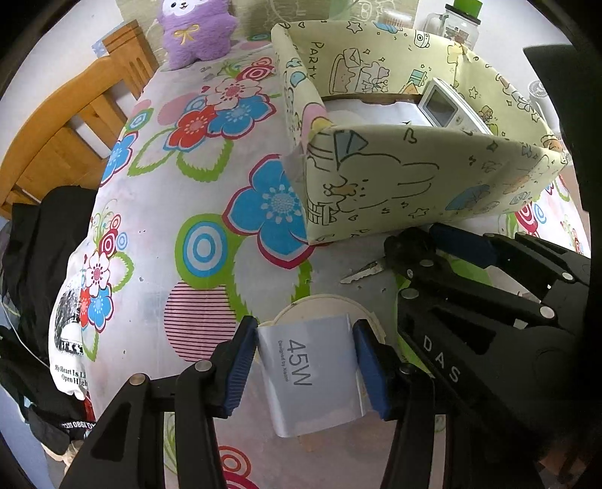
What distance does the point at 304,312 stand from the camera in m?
0.14

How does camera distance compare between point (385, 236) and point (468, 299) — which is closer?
point (468, 299)

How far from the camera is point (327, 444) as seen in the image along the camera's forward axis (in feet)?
0.39

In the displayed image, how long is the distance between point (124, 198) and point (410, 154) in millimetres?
247

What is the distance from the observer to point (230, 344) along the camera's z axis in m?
0.09

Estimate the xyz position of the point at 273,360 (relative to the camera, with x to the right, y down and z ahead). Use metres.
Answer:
(-0.013, 0.043, 0.095)

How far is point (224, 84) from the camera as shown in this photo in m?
0.22

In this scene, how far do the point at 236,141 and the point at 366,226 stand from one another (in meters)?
0.14

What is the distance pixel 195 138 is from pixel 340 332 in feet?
0.73

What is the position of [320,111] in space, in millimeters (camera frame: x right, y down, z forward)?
(6, -51, 67)

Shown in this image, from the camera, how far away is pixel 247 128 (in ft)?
0.63

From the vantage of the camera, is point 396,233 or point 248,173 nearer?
point 396,233

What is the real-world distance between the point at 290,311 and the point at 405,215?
0.09 metres

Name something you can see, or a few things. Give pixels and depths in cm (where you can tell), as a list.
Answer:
- purple plush toy (196, 29)
- flowered bench (196, 196): 17.2 cm
- round cream disc (323, 305): 14.0 cm
- white charger (310, 374): 9.4 cm

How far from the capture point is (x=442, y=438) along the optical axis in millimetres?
114

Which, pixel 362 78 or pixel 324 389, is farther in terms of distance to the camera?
pixel 362 78

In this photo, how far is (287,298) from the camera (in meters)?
0.15

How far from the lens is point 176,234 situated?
0.16 meters
